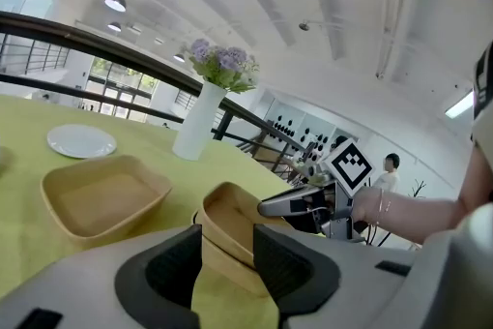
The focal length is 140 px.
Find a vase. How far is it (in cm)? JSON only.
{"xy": [193, 135], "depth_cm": 42.3}
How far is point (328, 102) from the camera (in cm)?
312.3
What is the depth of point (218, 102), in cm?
42.2
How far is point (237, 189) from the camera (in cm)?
25.1
